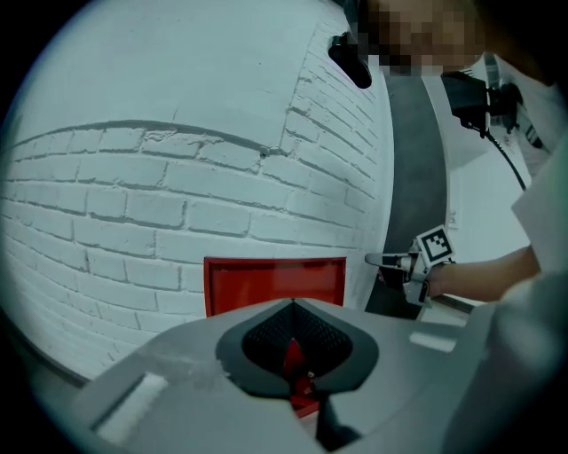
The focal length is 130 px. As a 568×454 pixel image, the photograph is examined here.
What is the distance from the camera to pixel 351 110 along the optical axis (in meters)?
0.33

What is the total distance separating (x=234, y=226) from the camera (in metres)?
0.25

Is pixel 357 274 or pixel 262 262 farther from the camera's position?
pixel 357 274

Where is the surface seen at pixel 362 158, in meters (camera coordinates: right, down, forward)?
(0.253, -0.223, 0.371)

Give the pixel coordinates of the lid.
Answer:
(275, 285)

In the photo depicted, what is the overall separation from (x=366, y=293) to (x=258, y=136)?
1.968 ft

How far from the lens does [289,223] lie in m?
0.29

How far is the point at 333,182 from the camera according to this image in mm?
330

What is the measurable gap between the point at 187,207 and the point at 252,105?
244mm

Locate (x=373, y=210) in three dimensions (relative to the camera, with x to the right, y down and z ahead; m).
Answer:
(0.311, -0.057, 0.419)

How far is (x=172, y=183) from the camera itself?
0.624 ft

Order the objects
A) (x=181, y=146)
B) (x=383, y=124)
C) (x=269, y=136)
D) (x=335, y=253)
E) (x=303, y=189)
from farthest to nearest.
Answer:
(x=383, y=124), (x=335, y=253), (x=303, y=189), (x=269, y=136), (x=181, y=146)

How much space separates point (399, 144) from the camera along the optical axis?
0.39 metres

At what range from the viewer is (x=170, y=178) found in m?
0.19

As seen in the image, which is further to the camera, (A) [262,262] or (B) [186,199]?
(A) [262,262]

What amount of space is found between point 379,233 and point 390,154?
322mm

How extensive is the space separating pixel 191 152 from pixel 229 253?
7.95 inches

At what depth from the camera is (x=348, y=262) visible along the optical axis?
1.292ft
